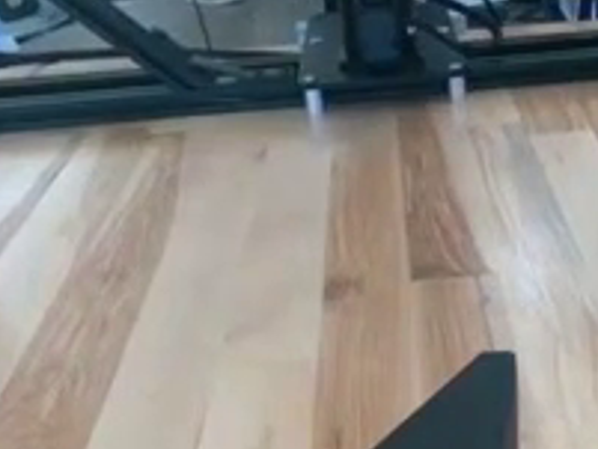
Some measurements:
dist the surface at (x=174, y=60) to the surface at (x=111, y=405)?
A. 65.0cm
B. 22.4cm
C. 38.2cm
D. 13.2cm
C.
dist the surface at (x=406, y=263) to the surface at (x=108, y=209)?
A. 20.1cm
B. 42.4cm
A.
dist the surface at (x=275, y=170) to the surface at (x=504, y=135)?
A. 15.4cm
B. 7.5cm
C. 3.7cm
A.
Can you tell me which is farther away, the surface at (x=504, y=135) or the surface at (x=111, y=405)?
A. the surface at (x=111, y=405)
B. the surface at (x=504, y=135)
B.
